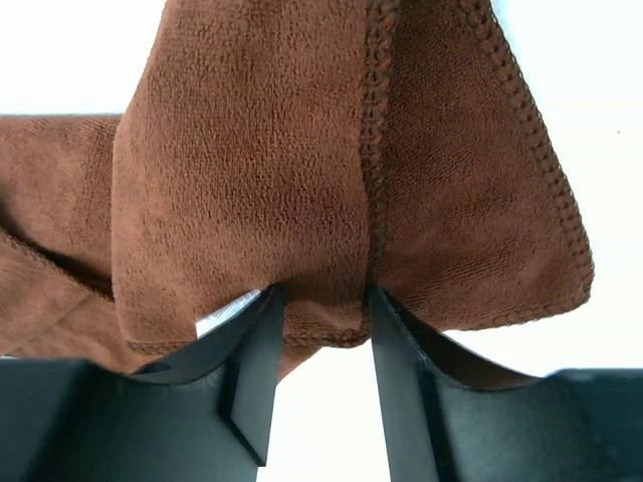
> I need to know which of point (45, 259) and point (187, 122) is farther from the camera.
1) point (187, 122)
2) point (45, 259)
2
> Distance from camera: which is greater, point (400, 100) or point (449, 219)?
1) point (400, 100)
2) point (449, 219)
2
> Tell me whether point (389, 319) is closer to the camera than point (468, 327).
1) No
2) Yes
2
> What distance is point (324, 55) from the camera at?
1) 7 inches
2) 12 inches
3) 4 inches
3
